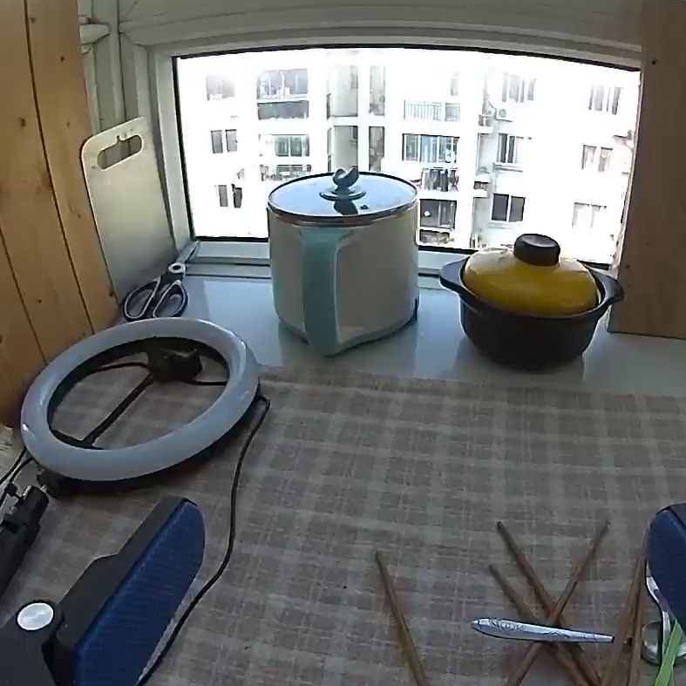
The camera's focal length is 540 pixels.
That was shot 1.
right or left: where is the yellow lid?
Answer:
Right.
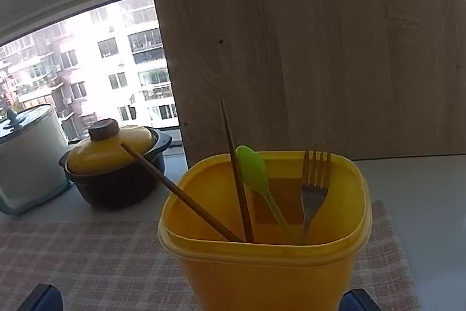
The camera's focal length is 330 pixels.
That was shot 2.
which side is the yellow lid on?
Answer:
Left.
